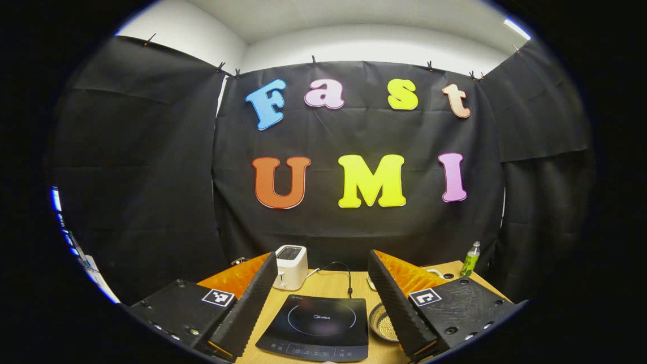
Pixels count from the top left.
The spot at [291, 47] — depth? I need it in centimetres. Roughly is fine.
128 centimetres.

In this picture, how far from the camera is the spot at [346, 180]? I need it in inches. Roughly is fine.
37 inches.

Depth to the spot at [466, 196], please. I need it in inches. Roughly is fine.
32 inches.

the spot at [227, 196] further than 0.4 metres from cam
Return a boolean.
True

